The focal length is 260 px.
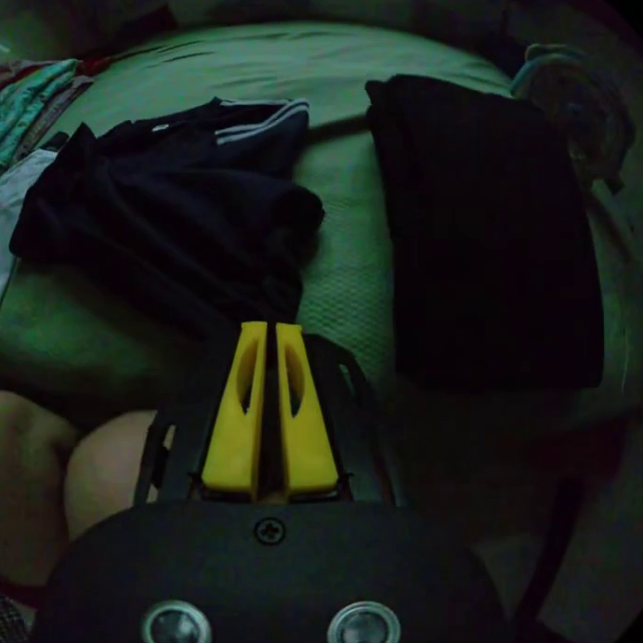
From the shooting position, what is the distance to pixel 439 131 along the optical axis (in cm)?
19.6

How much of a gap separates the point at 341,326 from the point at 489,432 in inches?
6.97

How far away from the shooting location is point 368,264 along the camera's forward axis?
26.0 cm

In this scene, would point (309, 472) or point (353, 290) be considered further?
point (353, 290)

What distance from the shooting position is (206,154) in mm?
276

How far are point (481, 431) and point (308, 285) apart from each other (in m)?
0.218

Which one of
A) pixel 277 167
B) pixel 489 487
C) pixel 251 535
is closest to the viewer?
pixel 251 535

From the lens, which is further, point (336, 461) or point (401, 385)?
point (401, 385)

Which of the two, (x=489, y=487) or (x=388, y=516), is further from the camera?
(x=489, y=487)

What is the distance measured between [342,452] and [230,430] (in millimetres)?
32

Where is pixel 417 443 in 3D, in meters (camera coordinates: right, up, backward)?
(0.090, -0.107, -0.212)

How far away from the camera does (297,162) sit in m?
0.303

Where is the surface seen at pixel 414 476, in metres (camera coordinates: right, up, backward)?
(0.089, -0.137, -0.205)

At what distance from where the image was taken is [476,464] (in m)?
0.204

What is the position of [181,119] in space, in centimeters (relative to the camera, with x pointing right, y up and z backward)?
(-19.8, 31.6, -29.1)

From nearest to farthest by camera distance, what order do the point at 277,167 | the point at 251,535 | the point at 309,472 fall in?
the point at 251,535 < the point at 309,472 < the point at 277,167

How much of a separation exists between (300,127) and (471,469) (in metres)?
0.434

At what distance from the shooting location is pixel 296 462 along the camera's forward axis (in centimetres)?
6.2

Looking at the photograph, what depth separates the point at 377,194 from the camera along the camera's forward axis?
0.289 meters

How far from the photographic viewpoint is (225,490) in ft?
0.176

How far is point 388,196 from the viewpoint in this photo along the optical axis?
24.5 centimetres

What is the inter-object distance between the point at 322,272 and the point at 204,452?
215mm

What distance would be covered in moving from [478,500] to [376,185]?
36.0 centimetres
